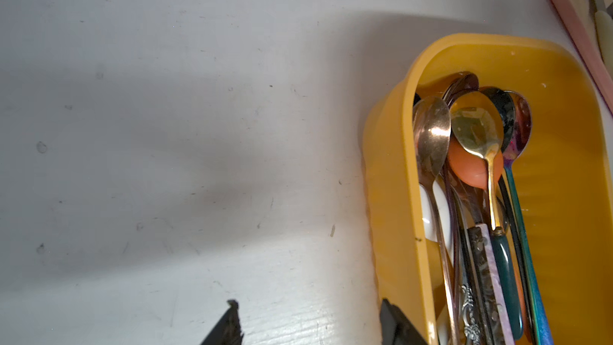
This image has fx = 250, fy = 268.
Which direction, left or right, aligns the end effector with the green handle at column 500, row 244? right
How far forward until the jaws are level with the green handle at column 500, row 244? around 8.4 centimeters
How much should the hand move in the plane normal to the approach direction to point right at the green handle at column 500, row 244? 14.1 centimeters right, then 4.2 centimeters down
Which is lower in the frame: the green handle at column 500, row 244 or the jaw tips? the jaw tips
